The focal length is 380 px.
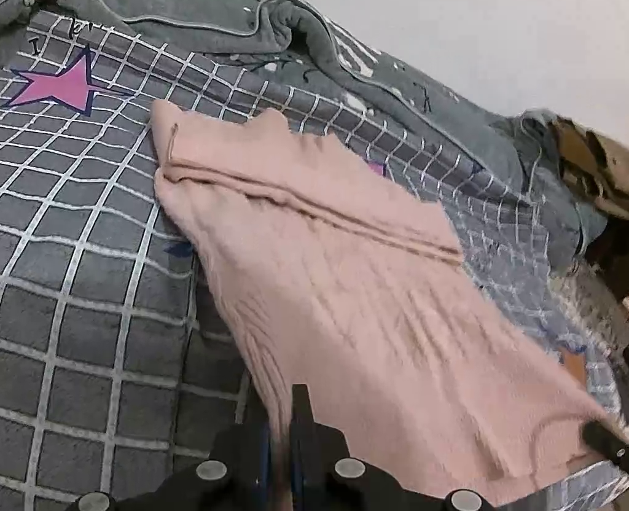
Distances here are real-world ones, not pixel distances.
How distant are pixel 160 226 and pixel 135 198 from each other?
0.04 m

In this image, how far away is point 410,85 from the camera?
2.388 ft

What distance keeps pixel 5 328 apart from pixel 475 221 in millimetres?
731

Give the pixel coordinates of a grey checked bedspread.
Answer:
(5, 303)

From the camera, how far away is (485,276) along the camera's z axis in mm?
487

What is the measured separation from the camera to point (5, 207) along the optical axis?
204 millimetres

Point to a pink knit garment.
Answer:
(343, 291)

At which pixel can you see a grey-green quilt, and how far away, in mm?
[171,2], 505 mm

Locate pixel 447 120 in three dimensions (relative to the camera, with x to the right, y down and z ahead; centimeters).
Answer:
(27.7, -28.2, 71.5)

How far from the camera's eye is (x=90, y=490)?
144 mm

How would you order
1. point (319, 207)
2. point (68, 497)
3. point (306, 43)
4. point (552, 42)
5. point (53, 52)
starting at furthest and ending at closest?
point (552, 42)
point (306, 43)
point (53, 52)
point (319, 207)
point (68, 497)

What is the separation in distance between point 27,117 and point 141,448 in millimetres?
367

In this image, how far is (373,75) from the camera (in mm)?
689

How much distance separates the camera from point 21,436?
14.0 centimetres

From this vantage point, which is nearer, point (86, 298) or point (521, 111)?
point (86, 298)

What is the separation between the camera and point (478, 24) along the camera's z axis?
34.80 inches

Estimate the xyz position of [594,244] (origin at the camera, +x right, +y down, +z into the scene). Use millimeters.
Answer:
(849, -61, 915)

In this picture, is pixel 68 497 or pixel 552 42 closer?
pixel 68 497

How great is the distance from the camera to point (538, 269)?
0.69 m

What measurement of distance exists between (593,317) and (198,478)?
3.189ft
